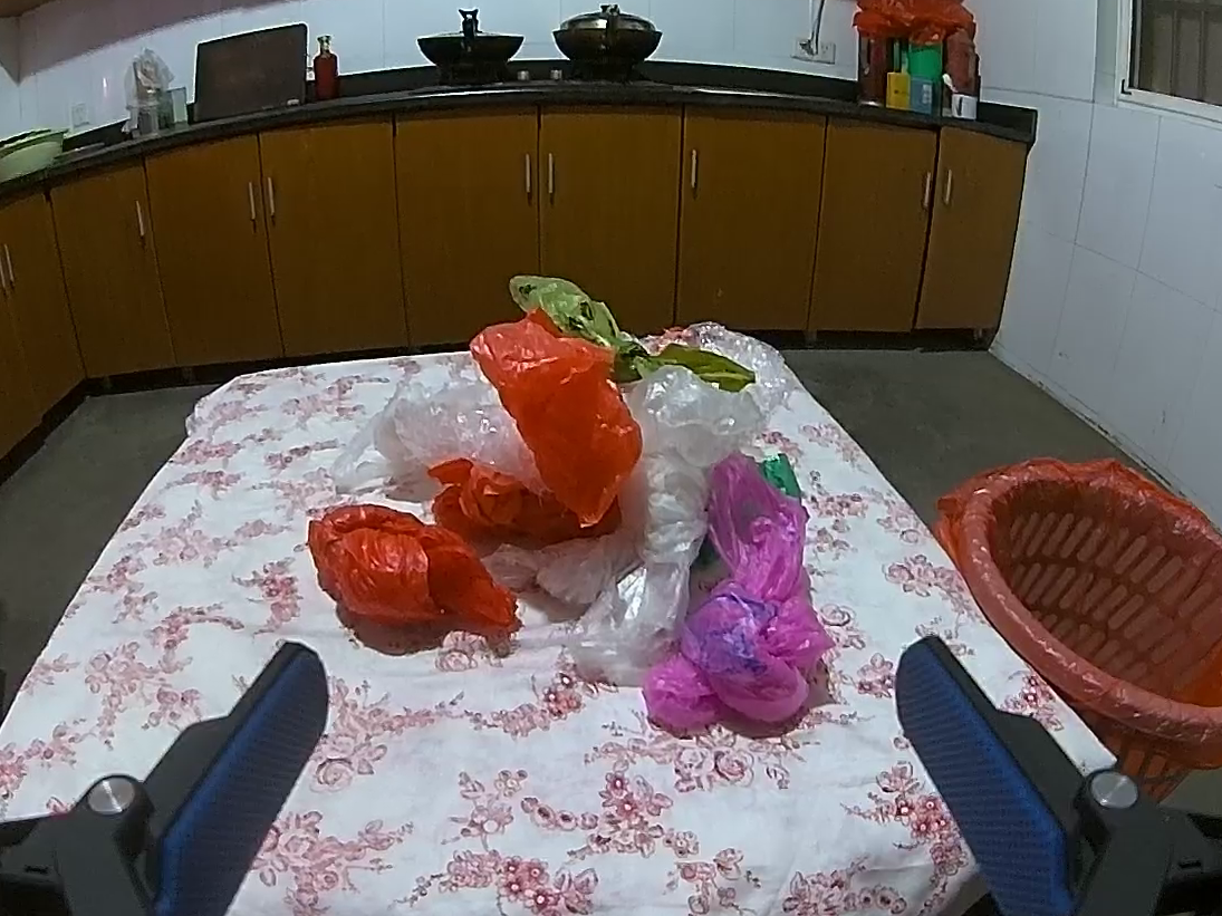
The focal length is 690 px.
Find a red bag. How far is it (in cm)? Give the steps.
Pixel: (555, 383)
Opposite edges: (523, 319), (619, 489)
Apparent span = sqrt((619 - 523)**2 + (489 - 319)**2) = 195 px
Actual span ~ 9.3 cm
Distance from the camera = focal length * actual span / apparent span = 690 * 9.3 / 195 = 32.9 cm
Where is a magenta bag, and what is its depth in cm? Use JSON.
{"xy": [747, 649], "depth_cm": 27.1}
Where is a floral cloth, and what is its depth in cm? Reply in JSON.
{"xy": [518, 886], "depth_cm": 21.6}
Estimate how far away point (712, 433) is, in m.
0.332
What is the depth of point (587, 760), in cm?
26.8
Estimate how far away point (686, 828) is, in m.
0.239
